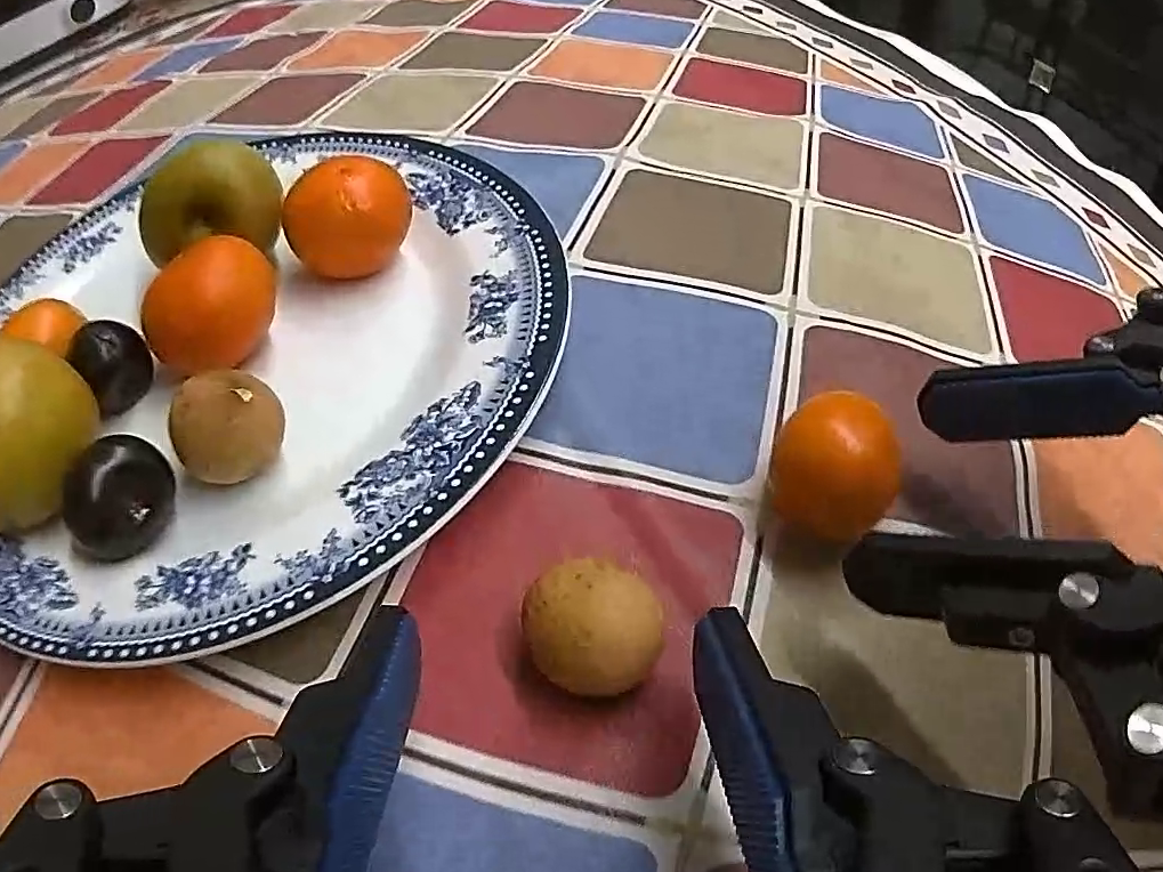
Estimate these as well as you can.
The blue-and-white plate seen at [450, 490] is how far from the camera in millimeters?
Approximately 143 mm
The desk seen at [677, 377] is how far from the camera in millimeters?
Approximately 183 mm
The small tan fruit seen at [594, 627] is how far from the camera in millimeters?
Approximately 117 mm
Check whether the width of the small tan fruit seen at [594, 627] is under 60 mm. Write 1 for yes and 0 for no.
1
